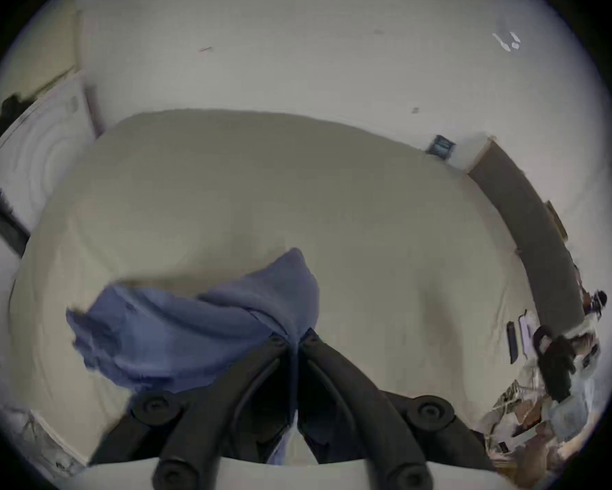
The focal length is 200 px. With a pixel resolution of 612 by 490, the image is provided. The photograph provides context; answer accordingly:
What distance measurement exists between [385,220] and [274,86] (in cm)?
70.1

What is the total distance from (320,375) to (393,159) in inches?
31.99

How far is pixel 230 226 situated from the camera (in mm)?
354

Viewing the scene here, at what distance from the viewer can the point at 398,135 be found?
850 millimetres

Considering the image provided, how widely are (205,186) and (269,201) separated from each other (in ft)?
0.512

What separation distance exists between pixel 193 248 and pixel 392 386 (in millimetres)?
428

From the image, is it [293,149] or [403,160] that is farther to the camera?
[403,160]

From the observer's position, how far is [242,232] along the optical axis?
35.2cm

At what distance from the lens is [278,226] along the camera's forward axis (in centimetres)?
37.9

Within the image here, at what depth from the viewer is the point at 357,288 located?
0.346m

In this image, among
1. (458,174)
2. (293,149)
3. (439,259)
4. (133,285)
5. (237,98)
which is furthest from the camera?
(458,174)

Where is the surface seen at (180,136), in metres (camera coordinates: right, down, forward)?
(-0.418, -0.370, 0.508)

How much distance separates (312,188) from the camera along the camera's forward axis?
0.465m

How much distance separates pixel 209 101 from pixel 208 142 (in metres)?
0.362

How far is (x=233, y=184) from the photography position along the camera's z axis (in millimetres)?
417

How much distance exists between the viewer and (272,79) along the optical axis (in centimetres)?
60.7

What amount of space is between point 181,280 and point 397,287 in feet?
1.318

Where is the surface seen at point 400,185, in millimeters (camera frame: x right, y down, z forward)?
(313, -197, 582)

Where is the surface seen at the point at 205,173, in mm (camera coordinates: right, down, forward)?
(-247, -180, 423)

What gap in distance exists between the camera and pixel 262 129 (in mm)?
614

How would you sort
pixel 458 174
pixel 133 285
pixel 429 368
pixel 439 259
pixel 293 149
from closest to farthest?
1. pixel 133 285
2. pixel 429 368
3. pixel 439 259
4. pixel 293 149
5. pixel 458 174

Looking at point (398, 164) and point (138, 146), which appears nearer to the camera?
point (138, 146)
